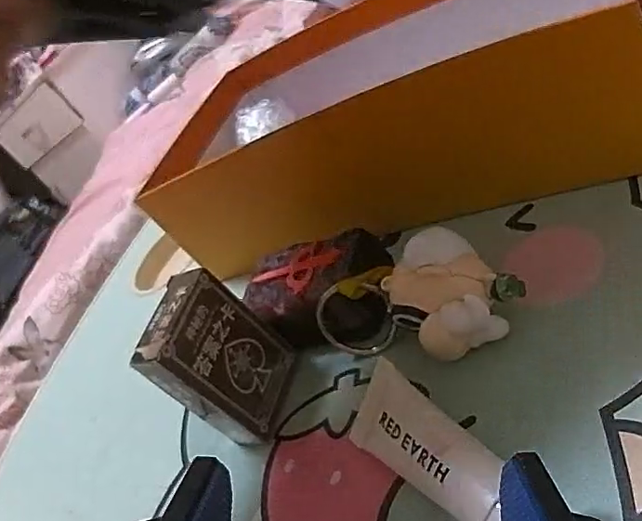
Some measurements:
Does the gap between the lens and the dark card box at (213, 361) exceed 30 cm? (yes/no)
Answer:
No
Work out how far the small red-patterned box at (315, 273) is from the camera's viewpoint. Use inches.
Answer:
8.2 in
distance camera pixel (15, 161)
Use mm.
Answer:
1602 mm
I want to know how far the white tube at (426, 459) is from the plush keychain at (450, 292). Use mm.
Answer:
49 mm
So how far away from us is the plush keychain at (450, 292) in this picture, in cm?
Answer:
16.5 cm
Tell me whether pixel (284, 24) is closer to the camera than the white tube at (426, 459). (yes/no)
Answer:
No
